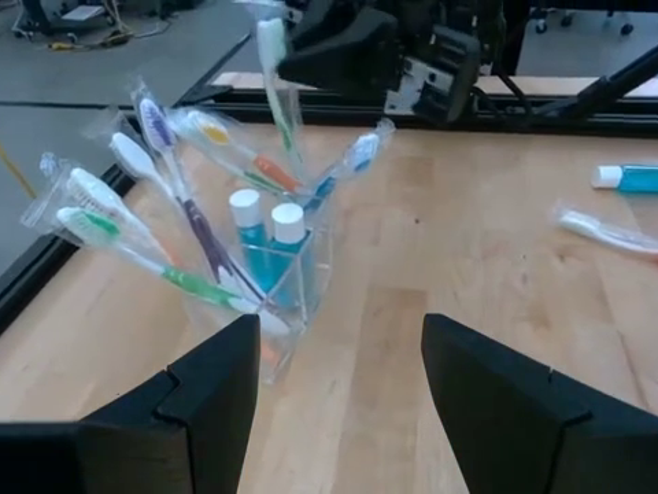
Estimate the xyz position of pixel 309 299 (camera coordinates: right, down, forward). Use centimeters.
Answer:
(-1.7, 4.3, 36.5)

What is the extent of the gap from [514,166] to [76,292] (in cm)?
47.4

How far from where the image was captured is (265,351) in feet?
1.111

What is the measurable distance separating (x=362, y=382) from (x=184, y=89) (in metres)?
2.927

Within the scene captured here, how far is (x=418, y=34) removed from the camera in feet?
0.957

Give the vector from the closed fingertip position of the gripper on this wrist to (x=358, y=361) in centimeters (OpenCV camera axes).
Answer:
(1.9, 6.4, 22.0)

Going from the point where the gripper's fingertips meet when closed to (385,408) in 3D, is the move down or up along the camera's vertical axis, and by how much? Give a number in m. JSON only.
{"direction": "down", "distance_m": 0.088}

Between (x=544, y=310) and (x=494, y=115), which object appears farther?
(x=494, y=115)

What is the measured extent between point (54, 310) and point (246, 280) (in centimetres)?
20.6

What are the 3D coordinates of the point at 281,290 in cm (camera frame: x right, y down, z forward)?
(-3.5, 3.1, 32.1)

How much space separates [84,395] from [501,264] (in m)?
0.355

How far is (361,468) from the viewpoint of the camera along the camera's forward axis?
0.272m

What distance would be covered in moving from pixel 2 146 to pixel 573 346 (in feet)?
9.894

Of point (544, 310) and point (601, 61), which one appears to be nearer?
point (544, 310)

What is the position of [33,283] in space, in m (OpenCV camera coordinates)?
(-0.271, 0.033, 0.386)

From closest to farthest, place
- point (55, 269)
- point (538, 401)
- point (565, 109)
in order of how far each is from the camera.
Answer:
point (538, 401) < point (55, 269) < point (565, 109)

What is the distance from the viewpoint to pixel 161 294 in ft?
1.273

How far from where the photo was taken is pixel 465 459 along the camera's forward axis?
87 mm

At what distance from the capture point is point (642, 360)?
0.322m

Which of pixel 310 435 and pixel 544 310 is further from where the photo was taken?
pixel 544 310

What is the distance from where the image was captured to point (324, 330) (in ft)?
1.159

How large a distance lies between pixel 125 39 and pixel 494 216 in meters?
4.218

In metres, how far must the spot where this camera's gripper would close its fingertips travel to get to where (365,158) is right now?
0.197

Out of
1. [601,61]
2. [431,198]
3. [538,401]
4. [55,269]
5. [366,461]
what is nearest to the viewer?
[538,401]

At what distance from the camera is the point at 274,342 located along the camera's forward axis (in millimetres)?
344

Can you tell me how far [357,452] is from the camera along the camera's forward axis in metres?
0.280

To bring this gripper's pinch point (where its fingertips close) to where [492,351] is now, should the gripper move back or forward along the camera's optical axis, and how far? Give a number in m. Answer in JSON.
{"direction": "back", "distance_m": 0.025}
